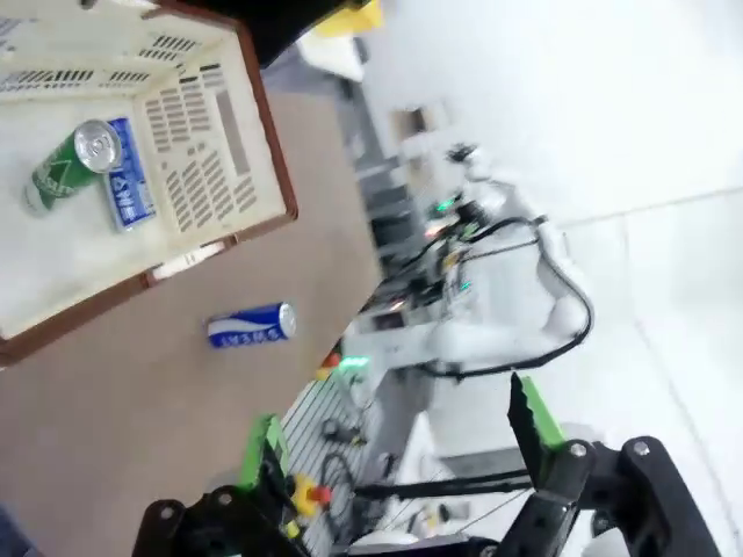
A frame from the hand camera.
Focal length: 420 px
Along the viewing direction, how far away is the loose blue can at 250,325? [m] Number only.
0.551
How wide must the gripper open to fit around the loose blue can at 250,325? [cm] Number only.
4.9
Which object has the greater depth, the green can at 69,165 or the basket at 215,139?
basket
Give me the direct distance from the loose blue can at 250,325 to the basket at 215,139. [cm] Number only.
24.7
